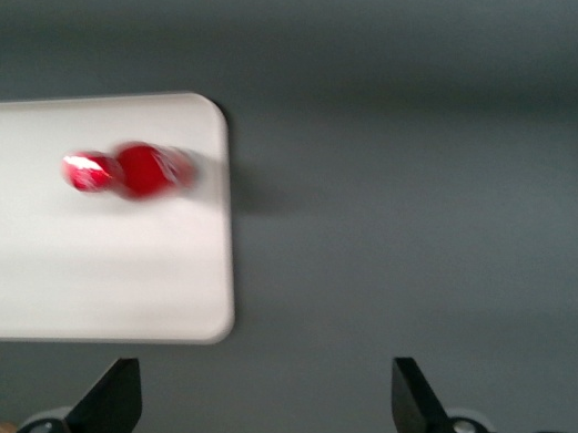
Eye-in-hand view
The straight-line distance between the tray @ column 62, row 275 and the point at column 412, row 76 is 43.8 centimeters.
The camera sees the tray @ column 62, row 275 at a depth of 48.0 centimeters.
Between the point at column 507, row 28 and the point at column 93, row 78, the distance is 43.3 centimeters.
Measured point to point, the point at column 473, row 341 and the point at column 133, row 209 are 39.4 centimeters apart.
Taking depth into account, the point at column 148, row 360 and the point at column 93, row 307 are 8.6 centimeters apart.
